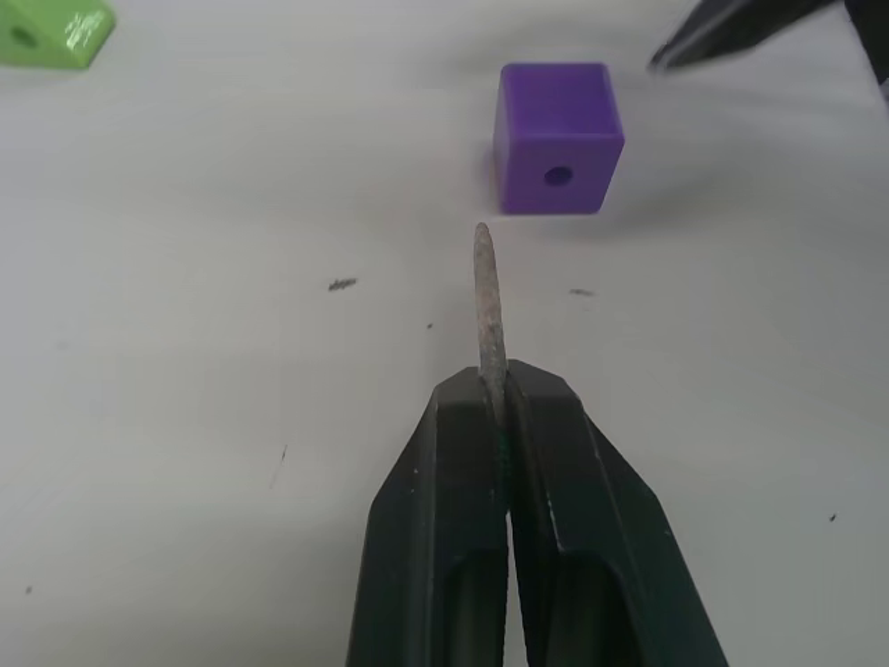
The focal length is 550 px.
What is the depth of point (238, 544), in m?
0.105
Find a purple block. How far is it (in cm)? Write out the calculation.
Pixel: (557, 135)
Opposite edges: (559, 63), (559, 214)
Apparent span = 214 − 63 = 151 px
True span ≈ 3.8 cm
Distance from the camera = focal length × true span / apparent span = 550 × 3.8 / 151 = 13.8 cm
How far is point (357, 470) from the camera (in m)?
0.113
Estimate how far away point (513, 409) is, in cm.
8.1
